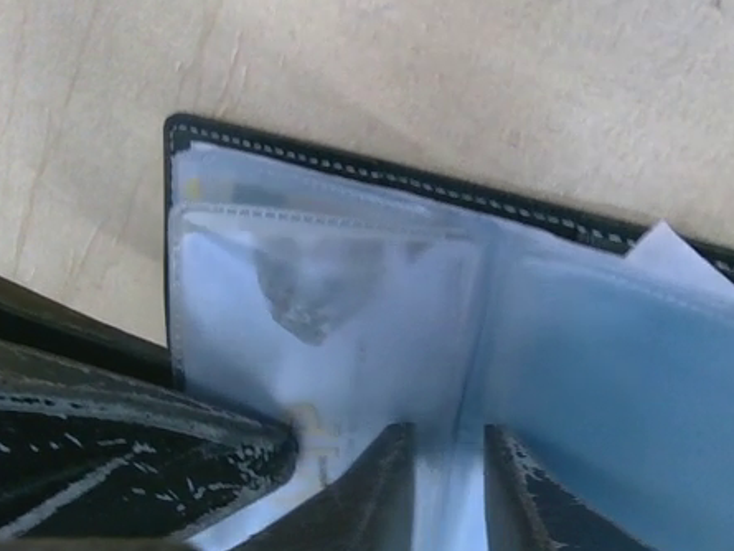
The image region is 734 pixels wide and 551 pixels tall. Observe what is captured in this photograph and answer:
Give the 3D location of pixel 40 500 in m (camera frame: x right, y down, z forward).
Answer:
(-0.051, 0.036, 0.118)

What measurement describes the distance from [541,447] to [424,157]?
0.202 feet

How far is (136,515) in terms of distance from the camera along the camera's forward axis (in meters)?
0.13

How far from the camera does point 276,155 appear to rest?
0.530 ft

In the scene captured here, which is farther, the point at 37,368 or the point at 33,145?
the point at 33,145

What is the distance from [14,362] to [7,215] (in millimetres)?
138

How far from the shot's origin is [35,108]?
8.14 inches

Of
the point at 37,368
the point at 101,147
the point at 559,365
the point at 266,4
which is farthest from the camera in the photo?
the point at 101,147

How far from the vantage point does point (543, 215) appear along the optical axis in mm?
130

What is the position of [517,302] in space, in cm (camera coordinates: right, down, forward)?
(2.9, 0.5, 13.4)

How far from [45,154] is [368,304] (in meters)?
0.12

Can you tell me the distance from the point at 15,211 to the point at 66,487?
0.13 m

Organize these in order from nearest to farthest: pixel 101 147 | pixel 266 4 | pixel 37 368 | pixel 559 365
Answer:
pixel 37 368 < pixel 559 365 < pixel 266 4 < pixel 101 147

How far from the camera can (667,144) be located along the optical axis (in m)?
0.12

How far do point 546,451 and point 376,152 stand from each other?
6.9 centimetres

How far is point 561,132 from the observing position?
0.412ft

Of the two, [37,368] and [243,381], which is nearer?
[37,368]

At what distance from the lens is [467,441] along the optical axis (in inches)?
5.78

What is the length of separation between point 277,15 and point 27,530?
10.6 centimetres

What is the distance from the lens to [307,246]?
0.479 feet

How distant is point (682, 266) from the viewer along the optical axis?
0.380 ft

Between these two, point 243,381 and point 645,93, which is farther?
point 243,381

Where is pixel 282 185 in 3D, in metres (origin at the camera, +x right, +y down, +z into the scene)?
(-0.017, -0.019, 0.155)
